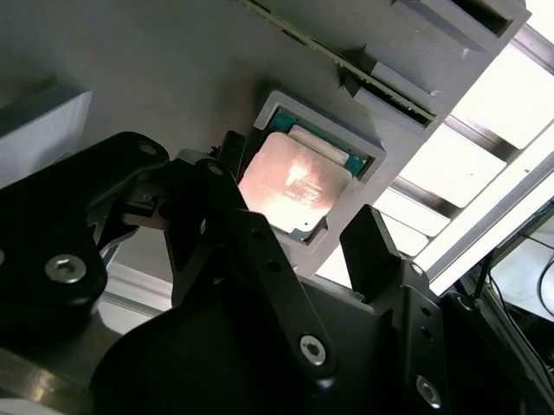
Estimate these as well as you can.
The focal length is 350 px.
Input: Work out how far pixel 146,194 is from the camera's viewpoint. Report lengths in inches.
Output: 3.9 in
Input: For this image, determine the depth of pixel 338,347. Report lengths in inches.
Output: 2.9 in
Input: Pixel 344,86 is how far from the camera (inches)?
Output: 5.5 in
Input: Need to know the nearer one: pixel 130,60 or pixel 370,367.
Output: pixel 370,367
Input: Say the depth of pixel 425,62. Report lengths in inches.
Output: 5.5 in
